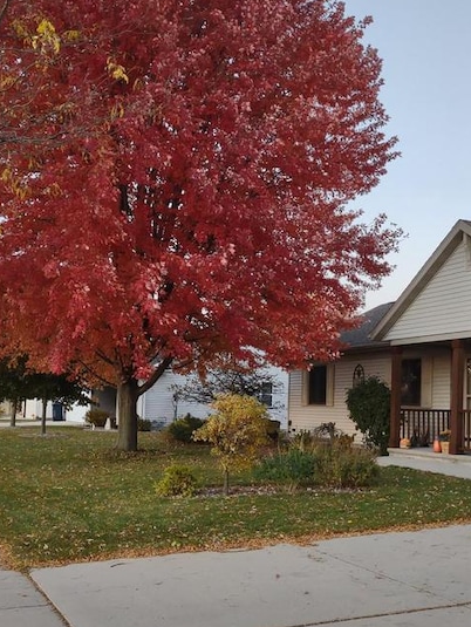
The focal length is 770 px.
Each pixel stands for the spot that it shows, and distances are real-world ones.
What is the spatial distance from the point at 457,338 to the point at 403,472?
3663mm

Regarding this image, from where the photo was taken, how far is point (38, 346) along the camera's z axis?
15731 millimetres

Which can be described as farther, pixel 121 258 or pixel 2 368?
pixel 2 368

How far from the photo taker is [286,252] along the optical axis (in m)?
14.0

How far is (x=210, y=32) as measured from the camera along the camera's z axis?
1353 centimetres

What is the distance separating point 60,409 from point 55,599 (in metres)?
40.6

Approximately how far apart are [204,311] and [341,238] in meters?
4.09

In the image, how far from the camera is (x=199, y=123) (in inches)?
504

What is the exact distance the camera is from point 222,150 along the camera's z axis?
1315 cm

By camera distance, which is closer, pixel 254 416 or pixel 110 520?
pixel 110 520

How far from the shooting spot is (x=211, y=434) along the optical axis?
36.9ft

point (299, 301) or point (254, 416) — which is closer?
point (254, 416)

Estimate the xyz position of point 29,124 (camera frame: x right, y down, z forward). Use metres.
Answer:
(-1.90, -1.74, 7.25)

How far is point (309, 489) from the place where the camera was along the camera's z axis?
1185 centimetres

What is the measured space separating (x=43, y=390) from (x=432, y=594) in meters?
21.6

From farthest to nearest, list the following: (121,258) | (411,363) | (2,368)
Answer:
1. (2,368)
2. (411,363)
3. (121,258)

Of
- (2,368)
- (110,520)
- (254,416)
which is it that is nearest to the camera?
(110,520)

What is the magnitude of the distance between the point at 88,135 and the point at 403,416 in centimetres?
1426

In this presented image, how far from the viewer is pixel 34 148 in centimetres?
726

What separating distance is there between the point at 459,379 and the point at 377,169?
5108 millimetres

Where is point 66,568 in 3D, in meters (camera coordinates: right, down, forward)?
(-1.50, 2.27, 6.78)

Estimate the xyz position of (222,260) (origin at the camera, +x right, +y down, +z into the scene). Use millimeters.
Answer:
(-208, -817, 12116)

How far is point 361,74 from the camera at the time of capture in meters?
16.3
